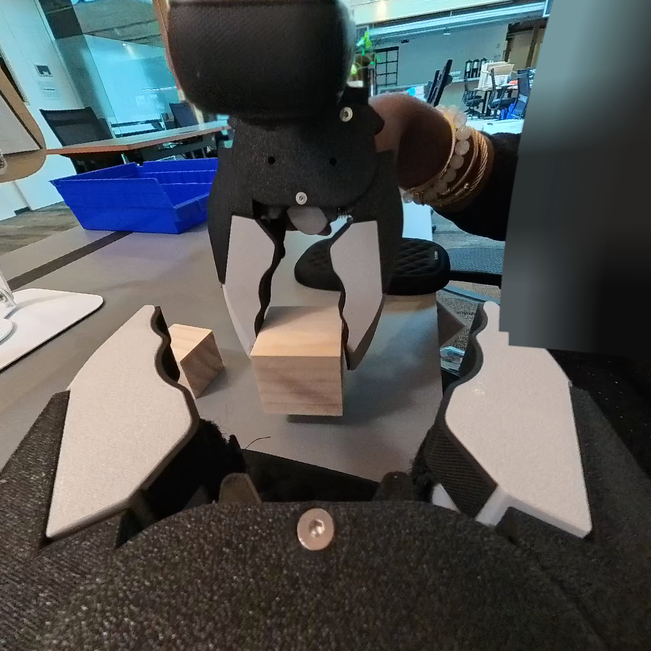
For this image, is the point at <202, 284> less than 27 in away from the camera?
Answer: Yes.
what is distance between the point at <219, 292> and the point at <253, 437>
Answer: Around 8.6 in, point to point.
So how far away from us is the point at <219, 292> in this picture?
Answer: Roughly 14.8 in from the viewpoint.
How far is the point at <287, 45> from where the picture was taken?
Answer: Depth: 2.6 in.
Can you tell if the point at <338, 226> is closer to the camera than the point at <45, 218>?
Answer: Yes.
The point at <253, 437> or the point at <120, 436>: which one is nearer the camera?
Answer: Pretty sure it's the point at <120, 436>.
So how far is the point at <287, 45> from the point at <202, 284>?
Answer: About 14.3 in apart.
